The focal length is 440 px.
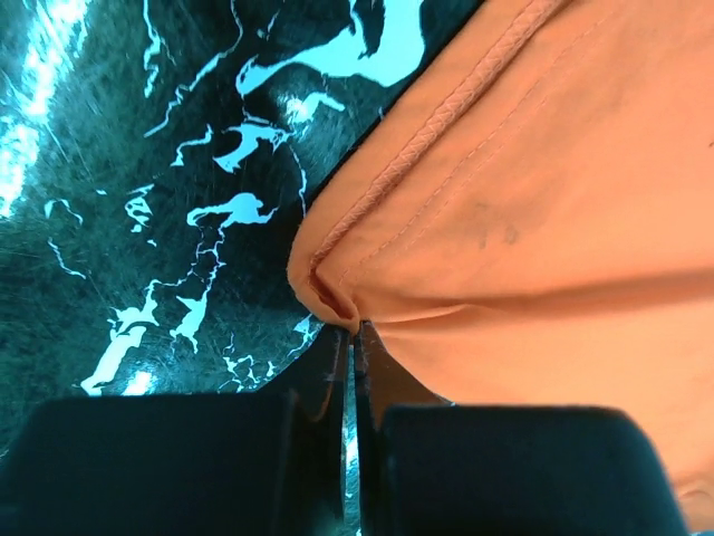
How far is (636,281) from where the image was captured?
0.19 m

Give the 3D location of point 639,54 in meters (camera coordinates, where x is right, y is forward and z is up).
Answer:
(0.087, 0.133, 0.067)

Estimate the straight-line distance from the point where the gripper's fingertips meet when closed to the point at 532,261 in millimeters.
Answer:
74

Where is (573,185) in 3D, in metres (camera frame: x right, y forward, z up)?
(0.076, 0.153, 0.030)

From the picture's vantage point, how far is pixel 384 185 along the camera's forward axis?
130 millimetres

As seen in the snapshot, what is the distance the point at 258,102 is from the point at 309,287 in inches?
2.25

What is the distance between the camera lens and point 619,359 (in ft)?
0.73

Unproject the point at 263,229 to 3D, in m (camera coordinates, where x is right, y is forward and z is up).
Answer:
(-0.028, 0.126, 0.012)

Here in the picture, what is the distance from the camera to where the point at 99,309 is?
12.3cm

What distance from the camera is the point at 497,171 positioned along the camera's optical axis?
0.460 ft

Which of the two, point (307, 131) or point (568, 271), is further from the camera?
point (568, 271)

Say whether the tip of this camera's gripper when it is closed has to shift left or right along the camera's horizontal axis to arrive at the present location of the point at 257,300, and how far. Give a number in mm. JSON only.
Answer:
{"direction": "left", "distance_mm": 30}

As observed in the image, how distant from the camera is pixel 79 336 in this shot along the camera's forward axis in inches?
4.92

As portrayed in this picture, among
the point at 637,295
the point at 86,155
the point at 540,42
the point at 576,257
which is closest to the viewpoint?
the point at 86,155

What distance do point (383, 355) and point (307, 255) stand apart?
0.04m

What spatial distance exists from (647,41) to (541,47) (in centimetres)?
3.8

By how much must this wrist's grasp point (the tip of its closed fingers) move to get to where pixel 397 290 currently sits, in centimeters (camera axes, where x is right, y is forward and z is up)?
(1.6, 0.3, 1.3)

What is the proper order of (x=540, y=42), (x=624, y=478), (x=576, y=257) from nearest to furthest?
(x=624, y=478), (x=540, y=42), (x=576, y=257)

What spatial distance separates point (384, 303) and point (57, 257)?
0.10 metres

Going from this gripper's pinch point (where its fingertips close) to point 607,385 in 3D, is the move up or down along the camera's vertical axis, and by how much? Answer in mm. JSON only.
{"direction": "down", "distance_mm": 43}

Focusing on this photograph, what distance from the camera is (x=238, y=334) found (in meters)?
0.14

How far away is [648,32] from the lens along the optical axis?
130 millimetres

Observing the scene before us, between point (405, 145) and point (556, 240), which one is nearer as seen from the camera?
point (405, 145)

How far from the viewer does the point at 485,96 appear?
12.6 cm

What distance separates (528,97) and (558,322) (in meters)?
0.10

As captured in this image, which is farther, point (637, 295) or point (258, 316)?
point (637, 295)

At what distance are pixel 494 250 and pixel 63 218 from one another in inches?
5.19
